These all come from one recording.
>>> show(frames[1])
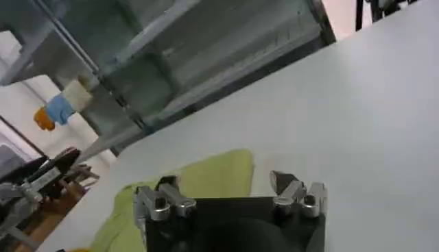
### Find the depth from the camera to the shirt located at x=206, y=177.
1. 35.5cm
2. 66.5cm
1.

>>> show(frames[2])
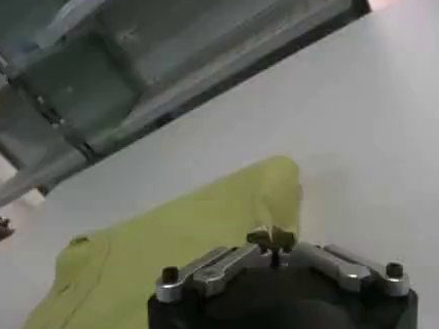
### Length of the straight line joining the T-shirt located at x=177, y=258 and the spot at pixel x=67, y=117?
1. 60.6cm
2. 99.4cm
2.

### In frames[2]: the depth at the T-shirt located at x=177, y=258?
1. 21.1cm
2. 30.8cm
2.

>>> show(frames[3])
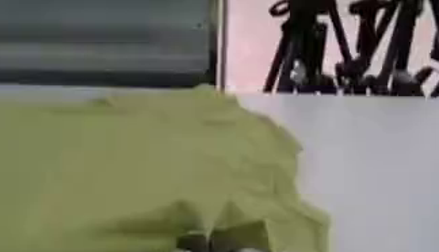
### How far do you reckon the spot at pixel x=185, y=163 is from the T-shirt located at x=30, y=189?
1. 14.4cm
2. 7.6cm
1.

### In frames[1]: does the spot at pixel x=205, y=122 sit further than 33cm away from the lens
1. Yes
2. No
1.

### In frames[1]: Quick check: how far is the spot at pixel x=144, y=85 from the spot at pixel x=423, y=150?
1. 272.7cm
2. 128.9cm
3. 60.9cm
2.

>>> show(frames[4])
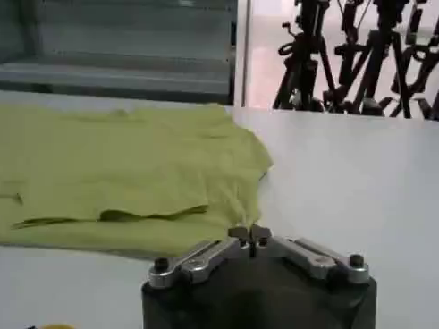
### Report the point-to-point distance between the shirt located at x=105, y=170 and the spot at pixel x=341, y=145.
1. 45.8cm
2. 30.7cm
2.

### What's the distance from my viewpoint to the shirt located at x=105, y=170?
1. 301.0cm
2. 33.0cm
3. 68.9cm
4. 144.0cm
2.

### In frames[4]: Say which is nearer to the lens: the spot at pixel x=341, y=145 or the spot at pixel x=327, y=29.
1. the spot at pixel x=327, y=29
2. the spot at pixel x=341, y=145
2.

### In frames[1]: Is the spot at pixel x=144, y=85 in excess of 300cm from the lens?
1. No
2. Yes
1.

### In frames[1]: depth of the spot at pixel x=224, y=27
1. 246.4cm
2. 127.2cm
2.

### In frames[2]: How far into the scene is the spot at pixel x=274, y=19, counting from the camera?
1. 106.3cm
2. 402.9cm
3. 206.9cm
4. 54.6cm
1.

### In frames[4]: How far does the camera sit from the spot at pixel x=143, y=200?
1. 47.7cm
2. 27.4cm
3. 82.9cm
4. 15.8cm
2.

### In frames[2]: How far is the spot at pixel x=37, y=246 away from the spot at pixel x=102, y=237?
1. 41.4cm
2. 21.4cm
2.

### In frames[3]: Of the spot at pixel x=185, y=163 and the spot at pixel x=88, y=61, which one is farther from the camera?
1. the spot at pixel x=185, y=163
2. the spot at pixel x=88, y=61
2.

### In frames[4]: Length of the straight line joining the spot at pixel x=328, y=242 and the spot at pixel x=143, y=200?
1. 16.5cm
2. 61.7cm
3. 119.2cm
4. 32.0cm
1.

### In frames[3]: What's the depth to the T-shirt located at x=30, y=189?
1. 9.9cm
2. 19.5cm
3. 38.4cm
3.

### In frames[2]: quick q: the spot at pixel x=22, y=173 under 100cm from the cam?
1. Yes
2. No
2.

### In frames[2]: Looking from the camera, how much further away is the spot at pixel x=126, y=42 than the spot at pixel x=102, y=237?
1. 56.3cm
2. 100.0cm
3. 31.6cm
2.

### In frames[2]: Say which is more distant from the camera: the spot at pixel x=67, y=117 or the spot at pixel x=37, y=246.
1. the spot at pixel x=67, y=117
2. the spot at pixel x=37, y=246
1.

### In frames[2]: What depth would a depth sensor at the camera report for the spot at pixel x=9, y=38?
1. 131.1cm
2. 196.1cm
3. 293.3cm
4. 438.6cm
1.

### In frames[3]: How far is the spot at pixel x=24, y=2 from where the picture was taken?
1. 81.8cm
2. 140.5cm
2.

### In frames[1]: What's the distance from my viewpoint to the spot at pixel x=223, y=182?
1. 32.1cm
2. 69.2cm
1.

